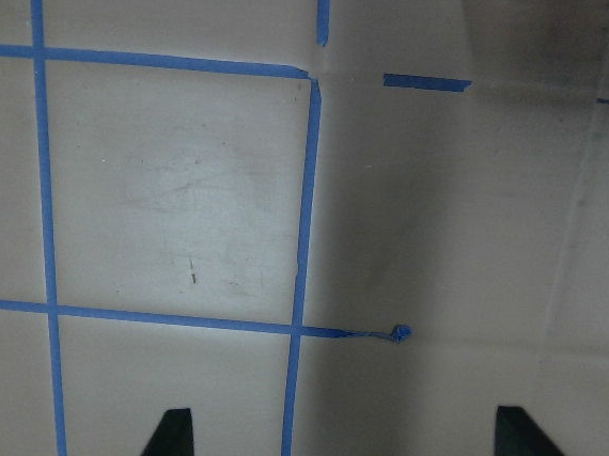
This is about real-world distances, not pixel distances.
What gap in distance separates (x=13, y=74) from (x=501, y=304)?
1.597 feet

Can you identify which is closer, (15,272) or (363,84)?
(363,84)

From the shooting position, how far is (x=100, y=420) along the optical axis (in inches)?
20.71

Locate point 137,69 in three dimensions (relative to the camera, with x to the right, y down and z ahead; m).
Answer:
(-0.144, -0.136, 0.429)

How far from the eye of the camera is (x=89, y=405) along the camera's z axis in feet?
1.713

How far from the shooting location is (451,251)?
0.448m

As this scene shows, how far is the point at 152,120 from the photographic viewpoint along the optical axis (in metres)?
0.439

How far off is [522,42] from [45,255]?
0.470 metres

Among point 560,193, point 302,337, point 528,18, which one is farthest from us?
point 302,337

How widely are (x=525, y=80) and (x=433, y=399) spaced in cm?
30.9

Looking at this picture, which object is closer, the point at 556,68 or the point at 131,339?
the point at 556,68

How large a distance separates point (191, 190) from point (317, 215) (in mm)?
117

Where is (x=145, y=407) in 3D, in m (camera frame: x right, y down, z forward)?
(-0.166, 0.188, 0.517)

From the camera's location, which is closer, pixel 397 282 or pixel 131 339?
pixel 397 282

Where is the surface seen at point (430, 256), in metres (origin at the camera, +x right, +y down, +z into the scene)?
(0.115, 0.026, 0.451)

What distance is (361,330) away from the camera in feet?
1.560

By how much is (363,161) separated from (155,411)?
0.337 metres

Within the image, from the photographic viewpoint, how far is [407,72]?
0.412 m

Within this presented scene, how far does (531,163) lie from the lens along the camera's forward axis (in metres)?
0.423

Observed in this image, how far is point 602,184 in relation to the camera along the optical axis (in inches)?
16.65

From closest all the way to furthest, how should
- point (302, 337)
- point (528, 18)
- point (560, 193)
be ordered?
point (528, 18) → point (560, 193) → point (302, 337)

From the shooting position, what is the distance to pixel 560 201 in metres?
0.429

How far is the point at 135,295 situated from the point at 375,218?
245 mm
